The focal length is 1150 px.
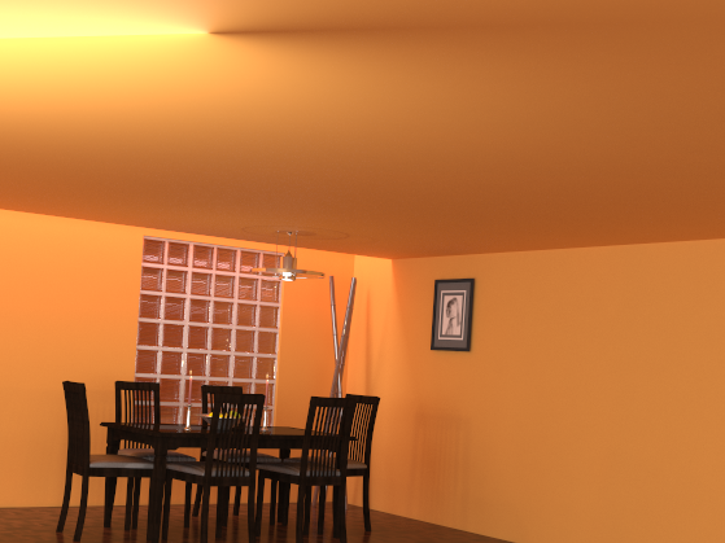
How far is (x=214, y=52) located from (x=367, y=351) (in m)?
5.32

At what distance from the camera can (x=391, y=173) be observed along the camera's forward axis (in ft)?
14.5

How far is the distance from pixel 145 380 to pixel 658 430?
3.15 meters

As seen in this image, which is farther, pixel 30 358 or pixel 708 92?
pixel 30 358

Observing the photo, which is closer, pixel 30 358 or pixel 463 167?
pixel 463 167

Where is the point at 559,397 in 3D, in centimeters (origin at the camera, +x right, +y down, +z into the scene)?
(111, 71, 657)

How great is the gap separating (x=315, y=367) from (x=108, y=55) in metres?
5.28

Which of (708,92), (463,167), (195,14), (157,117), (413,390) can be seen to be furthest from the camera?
(413,390)

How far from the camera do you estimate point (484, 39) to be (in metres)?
2.62

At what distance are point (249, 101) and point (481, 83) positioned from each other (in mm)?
709

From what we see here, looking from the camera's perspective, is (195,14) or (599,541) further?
(599,541)

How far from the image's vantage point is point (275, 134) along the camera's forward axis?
3.79 m

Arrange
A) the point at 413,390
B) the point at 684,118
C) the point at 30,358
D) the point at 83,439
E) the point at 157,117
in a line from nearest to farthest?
the point at 684,118 → the point at 157,117 → the point at 83,439 → the point at 30,358 → the point at 413,390

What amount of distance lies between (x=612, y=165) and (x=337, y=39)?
65.0 inches

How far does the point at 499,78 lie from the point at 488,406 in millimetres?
4292

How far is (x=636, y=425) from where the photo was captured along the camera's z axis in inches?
241

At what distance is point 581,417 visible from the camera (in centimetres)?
643

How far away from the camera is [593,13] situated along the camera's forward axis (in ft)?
7.89

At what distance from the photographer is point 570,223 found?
5.59 m

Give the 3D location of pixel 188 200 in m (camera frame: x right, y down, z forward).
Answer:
(-0.83, -0.34, 5.49)

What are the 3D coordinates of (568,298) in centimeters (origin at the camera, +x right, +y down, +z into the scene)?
(116, 16, 660)

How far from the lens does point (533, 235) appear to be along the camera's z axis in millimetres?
6117

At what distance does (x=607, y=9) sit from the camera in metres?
2.38
